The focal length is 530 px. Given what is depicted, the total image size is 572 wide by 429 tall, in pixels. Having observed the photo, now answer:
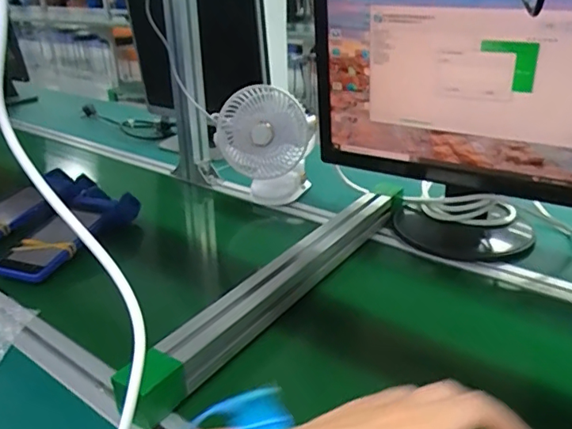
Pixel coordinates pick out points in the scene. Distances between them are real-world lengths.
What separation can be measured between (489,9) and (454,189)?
0.260 m

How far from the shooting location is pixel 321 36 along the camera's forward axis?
0.767 metres

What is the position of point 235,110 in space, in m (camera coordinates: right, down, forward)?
(-0.081, -0.169, 0.863)

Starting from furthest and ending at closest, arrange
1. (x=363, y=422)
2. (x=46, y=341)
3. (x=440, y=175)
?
(x=440, y=175) → (x=46, y=341) → (x=363, y=422)

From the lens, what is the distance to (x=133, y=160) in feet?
3.569

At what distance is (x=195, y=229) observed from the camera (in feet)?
3.328

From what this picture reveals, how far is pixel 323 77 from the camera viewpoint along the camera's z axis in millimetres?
792

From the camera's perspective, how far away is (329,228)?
0.715 metres

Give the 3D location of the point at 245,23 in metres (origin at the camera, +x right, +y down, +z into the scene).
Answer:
(-0.072, -0.345, 0.961)

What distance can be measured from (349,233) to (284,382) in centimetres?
21.2

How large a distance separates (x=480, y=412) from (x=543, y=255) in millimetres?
490

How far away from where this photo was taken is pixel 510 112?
0.668m

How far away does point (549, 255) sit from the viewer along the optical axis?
2.421 ft

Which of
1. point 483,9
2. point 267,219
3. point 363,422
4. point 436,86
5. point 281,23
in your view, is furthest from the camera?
point 281,23

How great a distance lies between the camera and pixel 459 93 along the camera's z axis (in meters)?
0.679

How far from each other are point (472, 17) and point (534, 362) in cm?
48.7

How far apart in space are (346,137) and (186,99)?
33.2cm

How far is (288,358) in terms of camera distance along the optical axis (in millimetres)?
647

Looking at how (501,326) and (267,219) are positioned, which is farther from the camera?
(267,219)

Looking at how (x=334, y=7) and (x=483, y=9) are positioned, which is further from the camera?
(x=334, y=7)

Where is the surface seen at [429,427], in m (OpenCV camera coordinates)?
(0.080, 0.119, 0.300)

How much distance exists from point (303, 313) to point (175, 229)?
0.463 m

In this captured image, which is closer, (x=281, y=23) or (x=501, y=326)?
(x=501, y=326)
